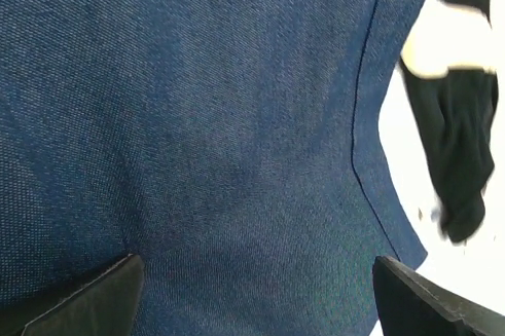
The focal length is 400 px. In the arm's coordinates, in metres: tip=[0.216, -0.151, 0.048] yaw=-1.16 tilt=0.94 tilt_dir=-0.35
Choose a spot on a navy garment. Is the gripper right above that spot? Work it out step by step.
Navy garment: pixel (170, 107)
Where the gripper would land: (210, 247)
Error right in the image ≈ -0.019 m
Error up in the image ≈ 0.057 m
Image right, in the arm's axes = (cos(yaw), sin(yaw)) = (cos(-1.16), sin(-1.16)) = (0.399, -0.917)
Image up, in the arm's axes = (-sin(yaw), cos(yaw)) = (0.917, 0.399)
Move = error right * image right + error up * image up = -0.019 * (0.399, -0.917) + 0.057 * (0.917, 0.399) = (0.045, 0.040) m
Target = tip + move = (0.216, -0.151) + (0.045, 0.040) = (0.261, -0.111) m
Distance to move = sqrt(0.045^2 + 0.040^2) = 0.060 m
Lined up (within 0.02 m)? 0.060 >= 0.02, so no
